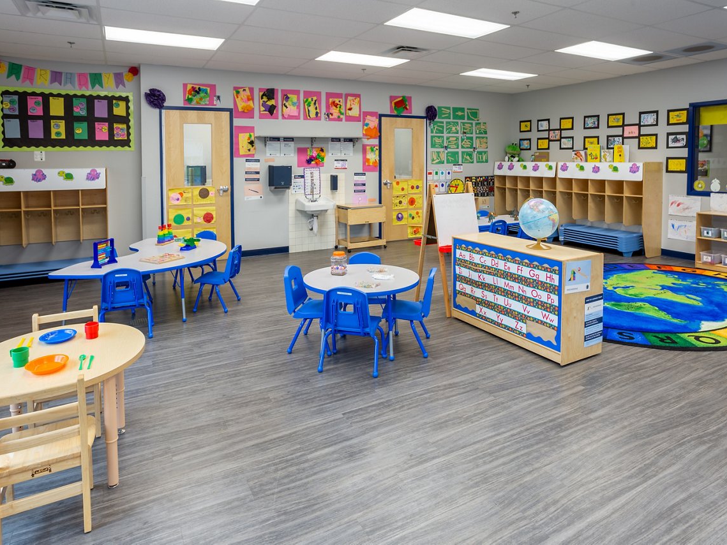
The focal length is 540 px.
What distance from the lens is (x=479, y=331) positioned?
209 inches

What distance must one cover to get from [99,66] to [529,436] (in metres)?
7.97

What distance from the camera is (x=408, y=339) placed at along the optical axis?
5.12 metres

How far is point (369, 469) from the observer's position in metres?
2.97

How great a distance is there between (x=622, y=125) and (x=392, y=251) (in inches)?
184

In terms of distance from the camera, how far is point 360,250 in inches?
391

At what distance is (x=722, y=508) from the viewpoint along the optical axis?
2.55m

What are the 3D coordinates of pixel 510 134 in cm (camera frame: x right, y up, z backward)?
(330, 309, -1198)

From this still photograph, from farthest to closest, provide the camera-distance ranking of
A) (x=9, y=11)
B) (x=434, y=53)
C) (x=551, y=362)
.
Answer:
1. (x=434, y=53)
2. (x=9, y=11)
3. (x=551, y=362)

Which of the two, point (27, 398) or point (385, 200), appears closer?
point (27, 398)

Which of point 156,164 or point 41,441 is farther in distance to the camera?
point 156,164

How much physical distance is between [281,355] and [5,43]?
5.46 meters

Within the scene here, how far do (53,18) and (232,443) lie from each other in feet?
16.1

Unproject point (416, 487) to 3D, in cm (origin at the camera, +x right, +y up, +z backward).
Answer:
(28, -112, -279)

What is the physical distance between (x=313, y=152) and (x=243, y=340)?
209 inches

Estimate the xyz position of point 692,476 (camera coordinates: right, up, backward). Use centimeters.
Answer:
(174, -108, -280)

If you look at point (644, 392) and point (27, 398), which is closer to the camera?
point (27, 398)

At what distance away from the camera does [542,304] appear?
14.6 feet

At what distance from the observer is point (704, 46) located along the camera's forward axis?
6869mm

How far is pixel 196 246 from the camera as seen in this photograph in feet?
21.1

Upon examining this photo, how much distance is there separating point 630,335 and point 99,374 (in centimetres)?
449

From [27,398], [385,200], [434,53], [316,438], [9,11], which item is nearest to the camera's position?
[27,398]

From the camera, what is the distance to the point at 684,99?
8.41 m
